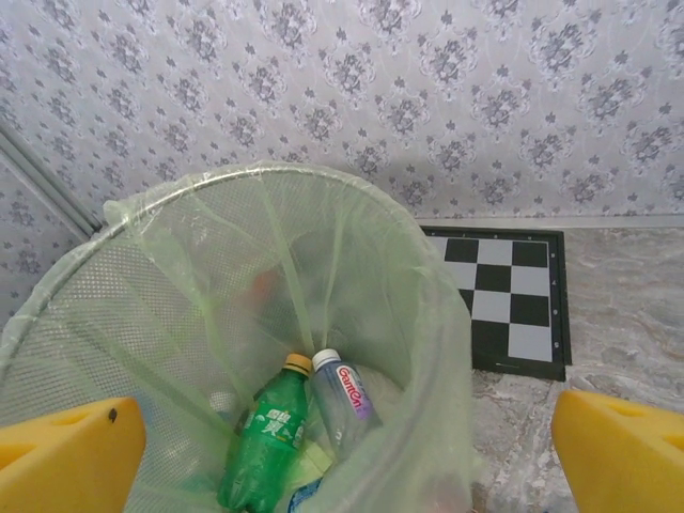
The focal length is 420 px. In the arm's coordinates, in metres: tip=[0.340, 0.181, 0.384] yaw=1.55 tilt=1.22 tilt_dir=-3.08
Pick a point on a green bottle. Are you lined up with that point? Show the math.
Green bottle: at (271, 438)
Spot straight below the gripper: (404, 510)
Offset right in the image ≈ -0.148 m
Offset up in the image ≈ 0.118 m
Image right, in the arm's axes = (cos(yaw), sin(yaw)) = (cos(1.55), sin(1.55)) = (0.021, 1.000)
Image up, in the arm's axes = (-sin(yaw), cos(yaw)) = (-1.000, 0.021)
Move = offset right · image right + offset up · image up = -0.148 · (0.021, 1.000) + 0.118 · (-1.000, 0.021) = (-0.121, -0.146) m
Target = tip + move = (0.340, 0.181) + (-0.121, -0.146) = (0.219, 0.035) m
Distance to move = √((-0.121)² + (-0.146)²) = 0.190 m
Lined up (within 0.02 m)? 0.190 ≥ 0.02, so no
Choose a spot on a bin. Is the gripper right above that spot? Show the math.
Bin: at (221, 271)
Spot straight below the gripper: (404, 510)
Offset right in the image ≈ -0.147 m
Offset up in the image ≈ 0.210 m
Image right, in the arm's axes = (cos(yaw), sin(yaw)) = (cos(1.55), sin(1.55)) = (0.021, 1.000)
Image up, in the arm's axes = (-sin(yaw), cos(yaw)) = (-1.000, 0.021)
Move = offset right · image right + offset up · image up = -0.147 · (0.021, 1.000) + 0.210 · (-1.000, 0.021) = (-0.213, -0.143) m
Target = tip + move = (0.340, 0.181) + (-0.213, -0.143) = (0.127, 0.038) m
Distance to move = √((-0.213)² + (-0.143)²) = 0.257 m
Lined up (within 0.02 m)? 0.257 ≥ 0.02, so no
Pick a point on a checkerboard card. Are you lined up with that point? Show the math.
Checkerboard card: at (509, 271)
Spot straight below the gripper: (404, 510)
Offset right in the image ≈ 0.125 m
Offset up in the image ≈ 0.287 m
Image right, in the arm's axes = (cos(yaw), sin(yaw)) = (cos(1.55), sin(1.55)) = (0.021, 1.000)
Image up, in the arm's axes = (-sin(yaw), cos(yaw)) = (-1.000, 0.021)
Move = offset right · image right + offset up · image up = 0.125 · (0.021, 1.000) + 0.287 · (-1.000, 0.021) = (-0.284, 0.131) m
Target = tip + move = (0.340, 0.181) + (-0.284, 0.131) = (0.056, 0.312) m
Distance to move = √((-0.284)² + 0.131²) = 0.313 m
Lined up (within 0.02 m)? 0.313 ≥ 0.02, so no
